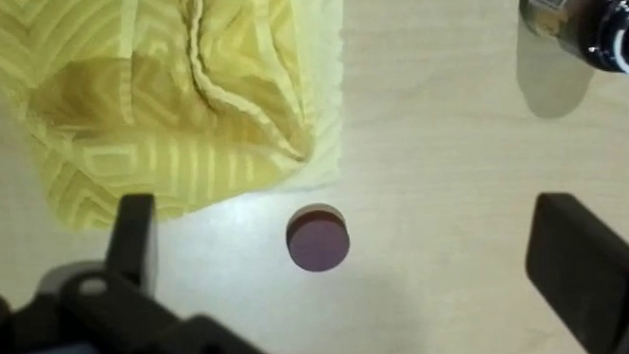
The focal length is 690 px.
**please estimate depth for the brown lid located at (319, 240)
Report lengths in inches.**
17.5 inches

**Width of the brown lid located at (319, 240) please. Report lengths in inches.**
1.6 inches

